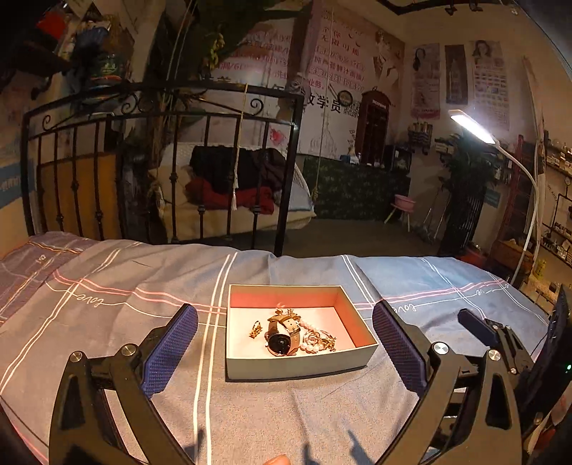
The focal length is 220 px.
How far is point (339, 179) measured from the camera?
8.132ft

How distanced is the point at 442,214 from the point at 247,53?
10.377 feet

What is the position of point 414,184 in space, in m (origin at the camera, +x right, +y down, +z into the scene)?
(1.968, -0.866, 2.865)

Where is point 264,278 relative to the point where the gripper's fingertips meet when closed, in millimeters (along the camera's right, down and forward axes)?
(-43, 41, 309)

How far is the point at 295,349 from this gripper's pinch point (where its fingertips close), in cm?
18.0

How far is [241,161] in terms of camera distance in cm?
153.2

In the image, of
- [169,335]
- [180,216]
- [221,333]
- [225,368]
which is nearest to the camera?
[169,335]

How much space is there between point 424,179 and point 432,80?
1.689 meters

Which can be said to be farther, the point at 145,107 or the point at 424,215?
the point at 424,215

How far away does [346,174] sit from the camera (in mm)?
2485

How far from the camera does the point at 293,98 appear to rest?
2.404 ft

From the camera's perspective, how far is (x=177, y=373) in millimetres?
208

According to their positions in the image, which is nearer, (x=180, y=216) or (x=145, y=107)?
(x=180, y=216)

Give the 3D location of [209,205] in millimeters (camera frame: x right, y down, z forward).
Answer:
(-464, -218, 1277)

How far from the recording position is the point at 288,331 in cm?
26.0

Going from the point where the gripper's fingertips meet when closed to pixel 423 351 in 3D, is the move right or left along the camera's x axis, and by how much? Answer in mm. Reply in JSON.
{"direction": "right", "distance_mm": 52}

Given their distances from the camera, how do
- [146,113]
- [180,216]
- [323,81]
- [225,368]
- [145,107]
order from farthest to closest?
[323,81], [145,107], [180,216], [146,113], [225,368]

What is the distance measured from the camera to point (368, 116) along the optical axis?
2.605m

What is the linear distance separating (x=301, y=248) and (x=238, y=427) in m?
1.640

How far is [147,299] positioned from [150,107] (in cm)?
206.2

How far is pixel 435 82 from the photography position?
208.2 centimetres

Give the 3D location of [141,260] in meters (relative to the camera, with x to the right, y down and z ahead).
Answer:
(-0.310, 0.042, 0.400)

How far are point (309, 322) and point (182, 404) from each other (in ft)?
0.791

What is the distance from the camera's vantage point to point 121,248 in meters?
0.432

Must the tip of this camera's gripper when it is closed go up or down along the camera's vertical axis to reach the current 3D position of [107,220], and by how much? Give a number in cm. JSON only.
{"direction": "up", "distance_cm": 11.6}

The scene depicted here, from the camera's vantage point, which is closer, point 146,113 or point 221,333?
point 221,333

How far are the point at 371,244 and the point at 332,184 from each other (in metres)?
0.850
